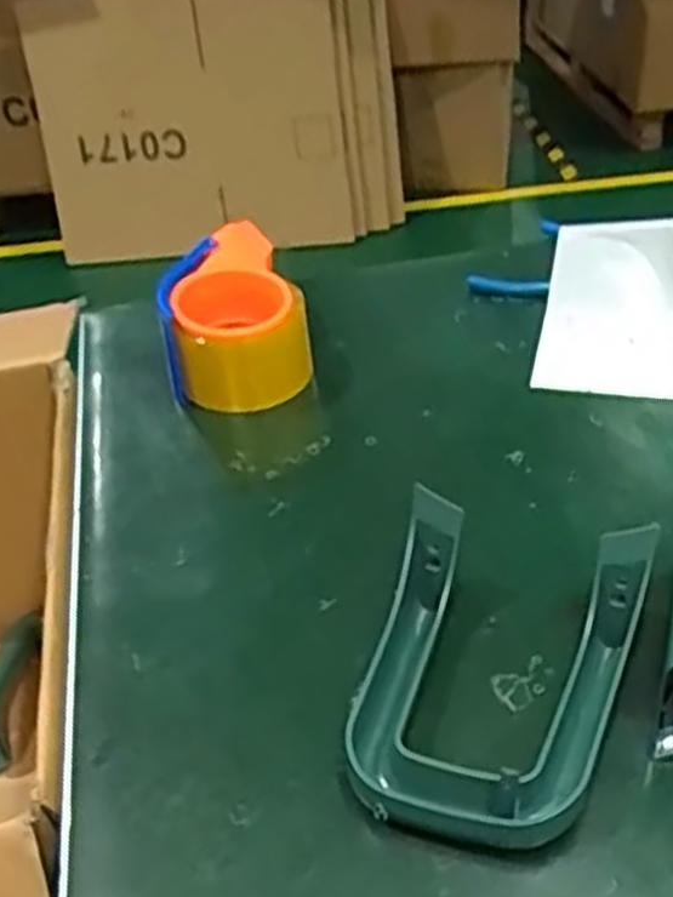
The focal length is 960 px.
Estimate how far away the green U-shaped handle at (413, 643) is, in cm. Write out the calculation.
Edge pixels: (607, 534), (513, 852)
Real size: about 15.5 cm
Size in the image = sqrt((607 - 513)^2 + (852 - 534)^2) = 332 px
Depth = focal length * real size / size in the image = 960 * 15.5 / 332 = 44.8 cm
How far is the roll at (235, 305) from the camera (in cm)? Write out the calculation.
Edge pixels: (235, 221), (235, 415)
Real size: about 13.6 cm
Size in the image = 415 - 221 = 194 px
Depth = focal length * real size / size in the image = 960 * 13.6 / 194 = 67.3 cm
